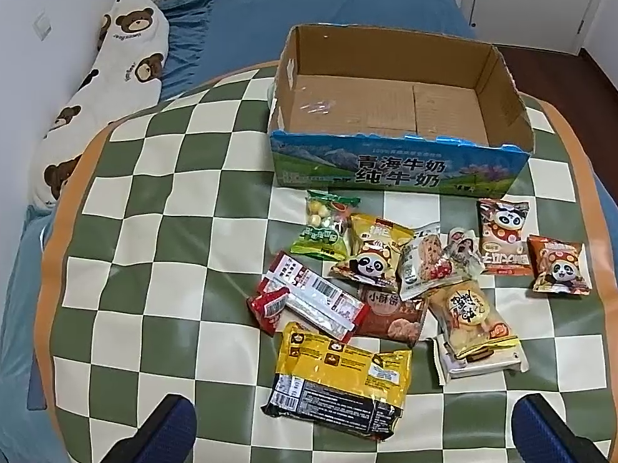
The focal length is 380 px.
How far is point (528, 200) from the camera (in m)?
0.428
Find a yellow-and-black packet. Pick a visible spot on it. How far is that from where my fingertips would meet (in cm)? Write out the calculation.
Where the fingertips would meet: pixel (354, 382), depth: about 13.1 cm
Yellow-and-black packet: pixel (342, 382), depth: about 33.7 cm
Ahead = object depth - fingertip depth = 33.7 - 13.1 = 20.6 cm
Right of the fingertips: about -1.1 cm
Down from the fingertips: about 5.5 cm
Total distance = sqrt(ahead^2 + right^2 + down^2) = sqrt(20.6^2 + (-1.1)^2 + 5.5^2) = 21.3 cm
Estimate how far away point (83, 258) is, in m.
0.376
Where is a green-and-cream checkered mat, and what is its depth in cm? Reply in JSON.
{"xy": [151, 260], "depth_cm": 38.0}
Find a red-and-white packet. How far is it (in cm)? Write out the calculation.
Location: (303, 301)
Edges: (268, 269), (356, 325)
Span in pixels = sqrt((356 - 268)^2 + (325 - 269)^2) = 104 px
Actual span: about 10.4 cm
Depth = focal length * actual span / span in pixels = 380 * 10.4 / 104 = 38.0 cm
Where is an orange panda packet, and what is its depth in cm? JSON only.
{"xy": [560, 267], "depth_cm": 38.3}
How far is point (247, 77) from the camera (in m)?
0.470
